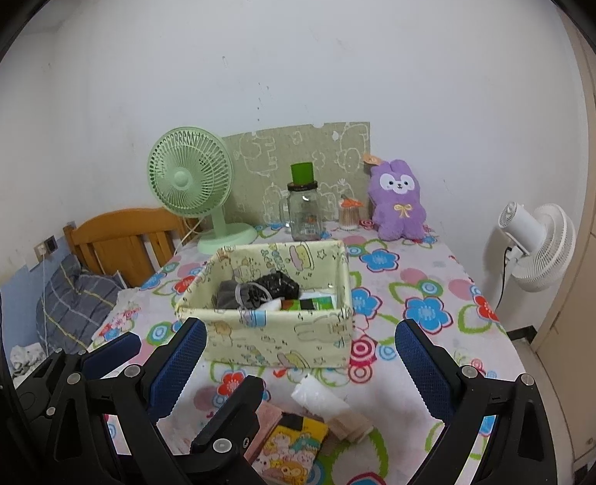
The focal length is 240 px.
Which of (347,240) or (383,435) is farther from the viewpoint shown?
(347,240)

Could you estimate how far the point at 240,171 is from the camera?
0.672 meters

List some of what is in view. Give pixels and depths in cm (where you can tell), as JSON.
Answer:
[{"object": "pale yellow fabric basket", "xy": [279, 337], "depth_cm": 23.0}, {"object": "white fan", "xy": [534, 248]}, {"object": "yellow cartoon packet", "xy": [291, 449], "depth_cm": 15.0}, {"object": "white tissue pack", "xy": [318, 393], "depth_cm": 21.1}, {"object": "purple plush bunny", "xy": [399, 200], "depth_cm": 52.1}]

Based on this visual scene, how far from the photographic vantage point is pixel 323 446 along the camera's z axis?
0.166 meters

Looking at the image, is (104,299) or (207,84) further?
(104,299)

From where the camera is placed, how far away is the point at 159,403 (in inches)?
2.27

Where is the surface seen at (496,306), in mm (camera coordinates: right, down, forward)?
(672, 206, 575)

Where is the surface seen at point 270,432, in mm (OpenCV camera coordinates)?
(-27, 183, 175)

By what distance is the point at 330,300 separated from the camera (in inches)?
12.80

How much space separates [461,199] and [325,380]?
0.671m

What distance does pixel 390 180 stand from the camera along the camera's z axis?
1.783 feet

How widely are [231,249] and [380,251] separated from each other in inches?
12.30

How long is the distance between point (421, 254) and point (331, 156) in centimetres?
35.1

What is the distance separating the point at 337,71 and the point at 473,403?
694 mm

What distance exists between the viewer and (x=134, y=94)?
570 millimetres

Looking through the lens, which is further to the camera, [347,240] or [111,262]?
[111,262]

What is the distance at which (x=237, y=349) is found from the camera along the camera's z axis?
0.813ft

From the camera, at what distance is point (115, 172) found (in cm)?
70.6
